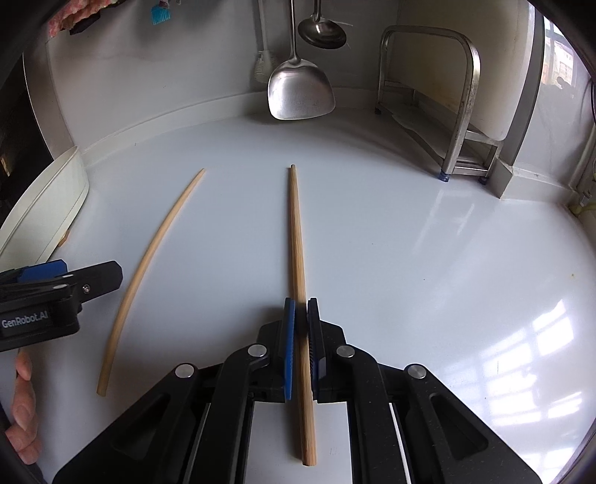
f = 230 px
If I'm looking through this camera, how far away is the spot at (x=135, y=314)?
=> About 12.8 cm from the camera.
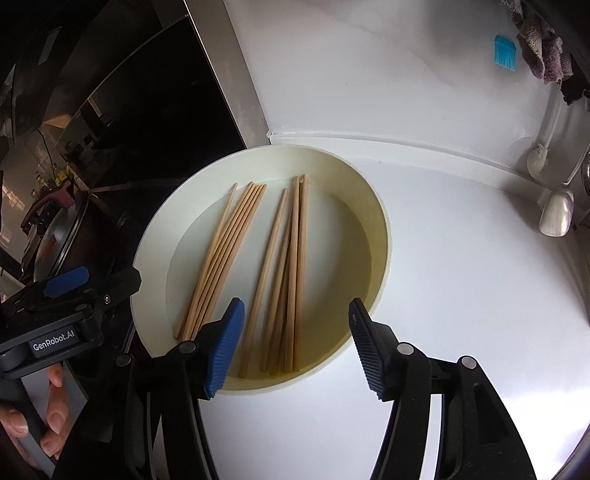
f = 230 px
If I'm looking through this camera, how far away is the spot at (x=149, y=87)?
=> About 22.6 cm from the camera.
